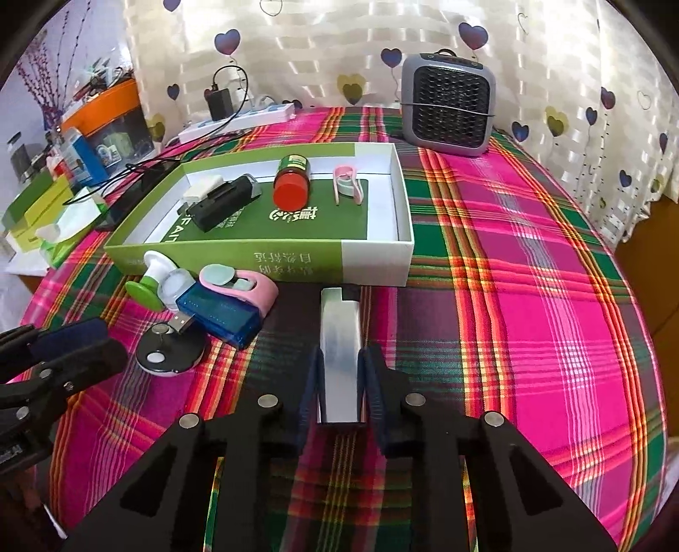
Please determine how far apart pixel 433,412 and the black-and-white disc located at 170,355 are. No need to be exact. Spell it out.
one hundred twenty-three millimetres
Depth estimate for the green box located at 374,263, please. No need to be exact. Spell it out.
one hundred forty millimetres
What is the direct line distance between the silver lighter located at 340,344 and the green box located at 374,263? No need to be exact. Spell it out.
forty-seven millimetres
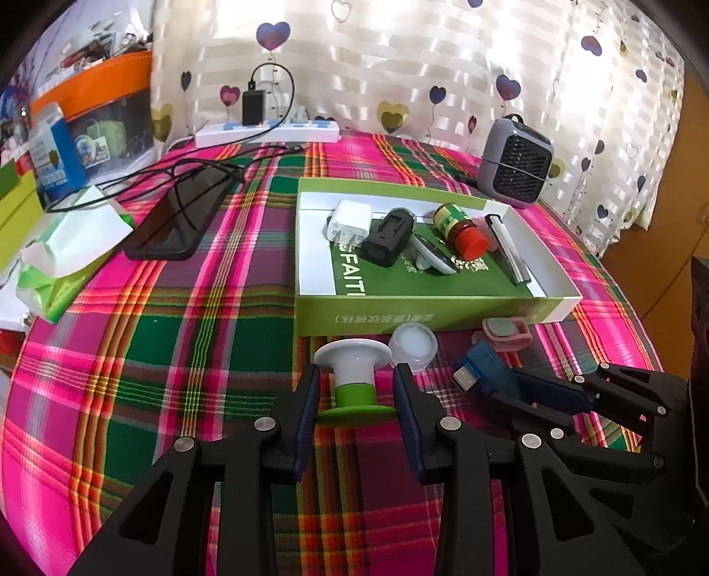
Please determine how far apart the green box located at 426,317 and pixel 317,140 are. No need to be exact. Spell it out.
three hundred eighty-six millimetres
Depth estimate for pixel 317,140, please. No need to be exact. Spell it out.
four hundred two millimetres
What is the direct line distance between pixel 486,410 and the white-and-green spool located at 355,381? No need to be exact. Spell it out.
eighty-two millimetres
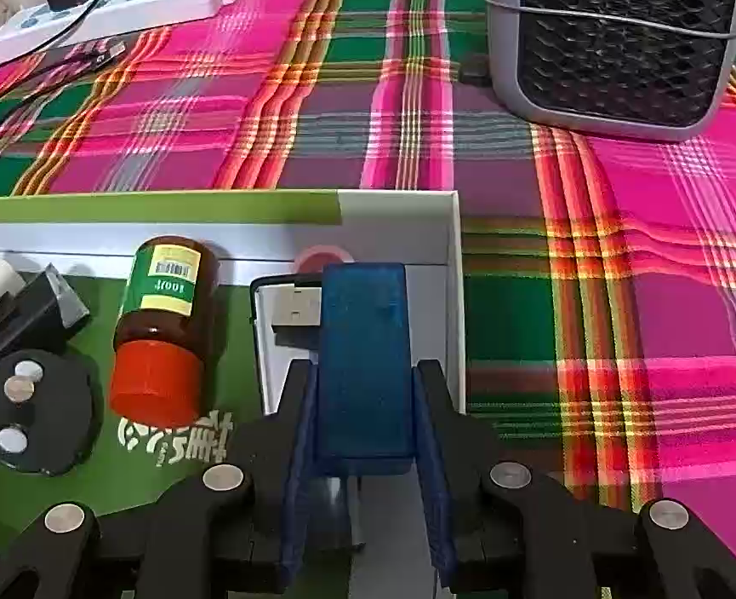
Please determine how far apart the blue translucent case located at 365,355 and pixel 25,172 are. No need to be exact. Spell it out.
two hundred forty-four millimetres
Depth estimate for the blue translucent case located at 365,355, please. No need to be exact. Spell it out.
one hundred nineteen millimetres
What is the direct line distance between pixel 454,466 and pixel 653,384? No need to be exact. Spell it out.
one hundred one millimetres
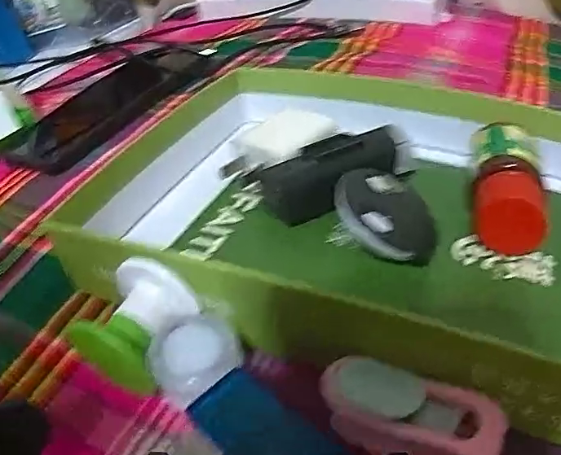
Please determine how far apart the green-and-white stand located at 131,329 and pixel 137,133 are. No need to be exact. Spell it out.
one hundred ninety-five millimetres
Depth estimate for the blue USB stick located at 287,452, please. No need to be exact. Spell it out.
one hundred sixteen millimetres
What is the direct line distance between the blue USB stick located at 287,452 and the red-capped bottle located at 505,194? No need to be exact. Spell it out.
one hundred thirteen millimetres
